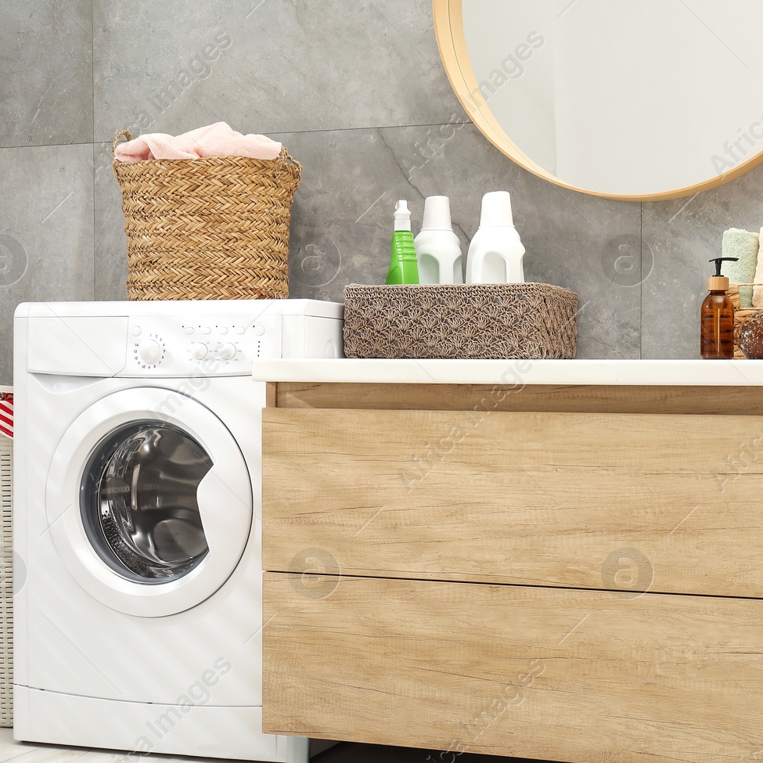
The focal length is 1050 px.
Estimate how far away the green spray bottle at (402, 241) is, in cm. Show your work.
Endpoints: (402, 200), (402, 283)
Physical size ≈ 16.9 cm
Size in the image = 283 - 200 = 83 px
Distance = focal length × physical size / size in the image = 1050 × 16.9 / 83 = 213.8 cm
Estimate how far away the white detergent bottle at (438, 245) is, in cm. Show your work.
Endpoints: (430, 196), (442, 283)
Physical size ≈ 17.9 cm
Size in the image = √((442 - 430)² + (283 - 196)²) = 88 px
Distance = focal length × physical size / size in the image = 1050 × 17.9 / 88 = 213.6 cm
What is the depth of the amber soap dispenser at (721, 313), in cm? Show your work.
Endpoints: (721, 256), (717, 358)
Physical size ≈ 18.7 cm
Size in the image = √((721 - 717)² + (358 - 256)²) = 102 px
Distance = focal length × physical size / size in the image = 1050 × 18.7 / 102 = 192.5 cm
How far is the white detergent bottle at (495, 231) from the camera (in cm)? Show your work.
Endpoints: (498, 191), (495, 283)
Physical size ≈ 18.3 cm
Size in the image = √((498 - 495)² + (283 - 191)²) = 92 px
Distance = focal length × physical size / size in the image = 1050 × 18.3 / 92 = 208.9 cm
